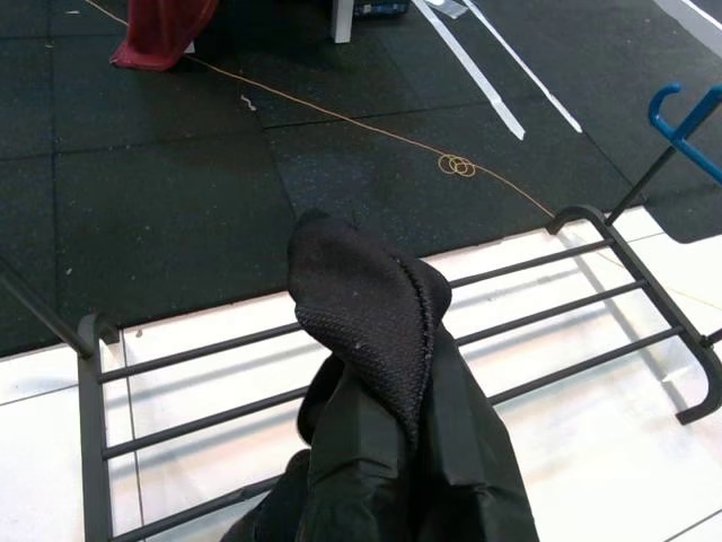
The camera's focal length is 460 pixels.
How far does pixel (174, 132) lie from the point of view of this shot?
Somewhere near 101 cm.
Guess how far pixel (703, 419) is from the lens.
About 85 cm.
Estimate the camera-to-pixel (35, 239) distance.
The camera is 82 cm from pixel (35, 239).
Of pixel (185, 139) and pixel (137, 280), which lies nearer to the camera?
That's pixel (137, 280).
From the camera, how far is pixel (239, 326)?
Approximately 80 cm.
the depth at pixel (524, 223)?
I'd estimate 103 cm.
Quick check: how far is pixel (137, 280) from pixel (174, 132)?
It's about 38 cm.
